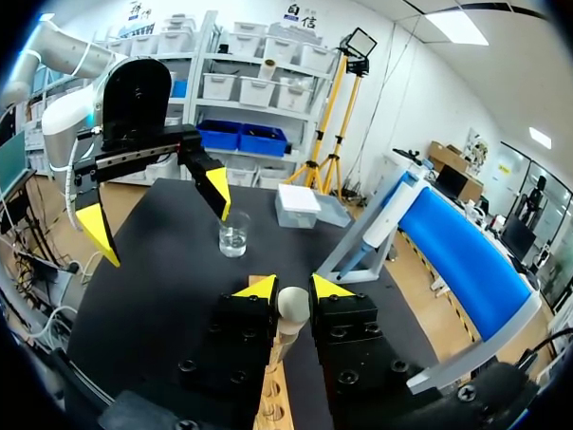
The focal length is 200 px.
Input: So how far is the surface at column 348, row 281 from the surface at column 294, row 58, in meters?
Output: approx 1.856 meters
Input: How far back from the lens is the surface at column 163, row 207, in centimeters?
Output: The camera is 49.0 centimeters from the surface at column 163, row 207.
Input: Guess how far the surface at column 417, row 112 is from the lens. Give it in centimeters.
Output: Approximately 216.2 centimeters.
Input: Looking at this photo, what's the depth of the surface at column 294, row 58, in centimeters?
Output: Looks like 140.9 centimeters.
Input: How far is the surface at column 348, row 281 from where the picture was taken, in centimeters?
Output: About 41.0 centimeters from the camera.
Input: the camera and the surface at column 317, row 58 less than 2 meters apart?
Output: Yes.
